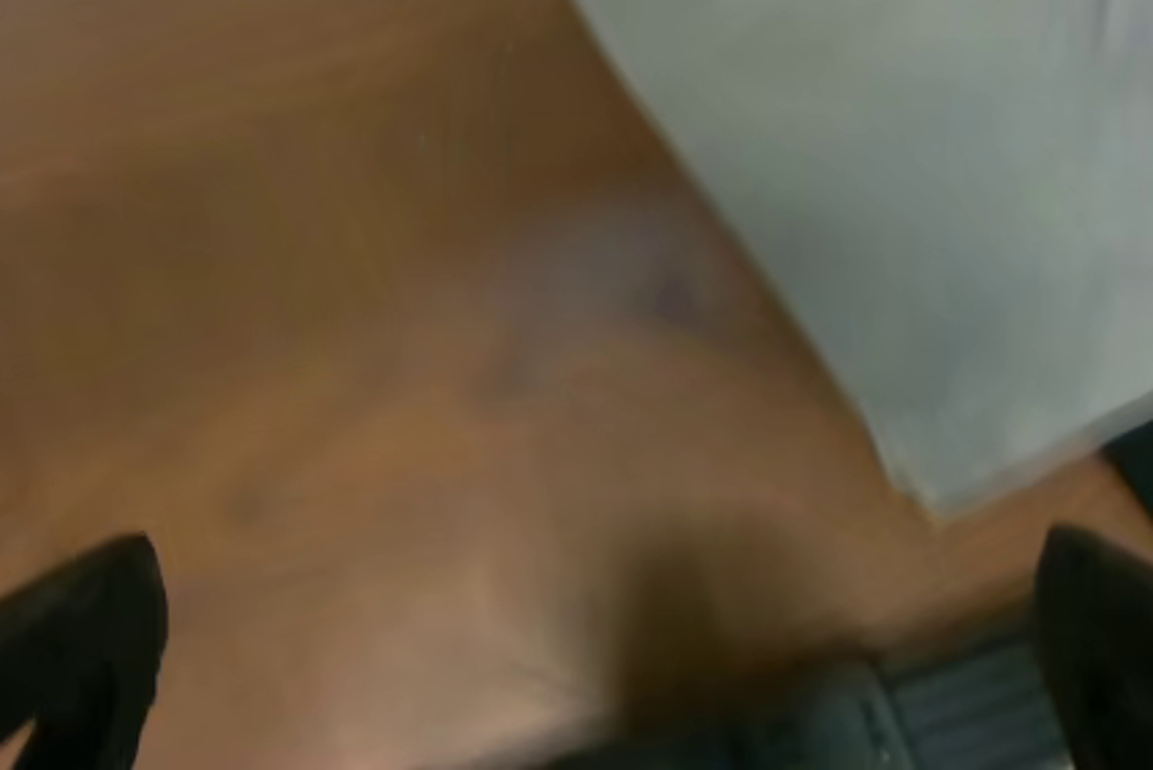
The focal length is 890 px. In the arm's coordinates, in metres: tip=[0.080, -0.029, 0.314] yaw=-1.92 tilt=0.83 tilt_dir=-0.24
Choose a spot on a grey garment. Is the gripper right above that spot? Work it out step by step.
Grey garment: pixel (988, 99)
Going straight down, the gripper lands at: (676, 636)
Offset right in the image ≈ 0.168 m
Offset up in the image ≈ 0.257 m
Image right, in the arm's axes = (cos(yaw), sin(yaw)) = (cos(-1.92), sin(-1.92)) = (-0.342, -0.940)
Image up, in the arm's axes = (-sin(yaw), cos(yaw)) = (0.940, -0.342)
Move = offset right × image right + offset up × image up = 0.168 × (-0.342, -0.940) + 0.257 × (0.940, -0.342) = (0.184, -0.246) m
New position = tip + move = (0.080, -0.029) + (0.184, -0.246) = (0.264, -0.275) m
Distance to move = √(0.184² + (-0.246)²) = 0.307 m
Lined up (within 0.02 m)? 0.307 ≥ 0.02, so no
